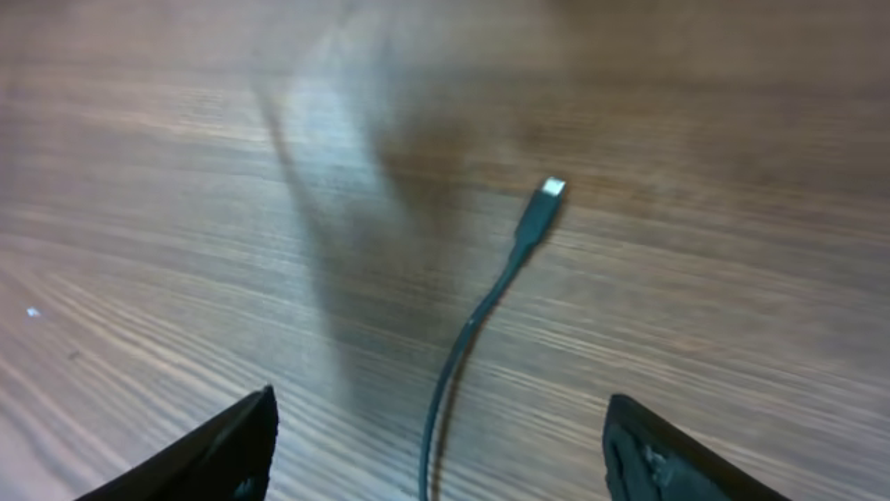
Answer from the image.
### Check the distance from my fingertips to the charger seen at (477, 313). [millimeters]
111 mm

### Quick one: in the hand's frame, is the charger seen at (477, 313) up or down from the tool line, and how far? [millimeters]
41 mm down

